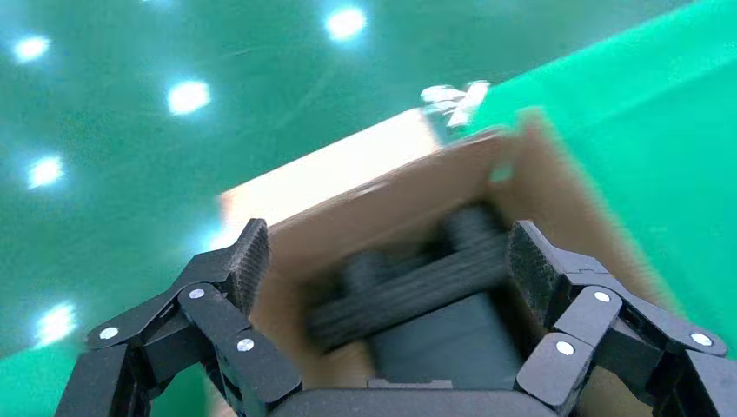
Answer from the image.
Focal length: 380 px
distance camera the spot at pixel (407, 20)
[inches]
20.7 in
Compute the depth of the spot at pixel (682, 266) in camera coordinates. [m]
0.421 m
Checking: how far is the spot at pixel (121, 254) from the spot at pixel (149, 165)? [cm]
12.1 cm
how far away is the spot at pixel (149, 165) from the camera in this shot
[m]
0.505 m
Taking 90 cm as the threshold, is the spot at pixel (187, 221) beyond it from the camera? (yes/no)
No
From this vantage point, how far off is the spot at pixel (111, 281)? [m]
0.476 m
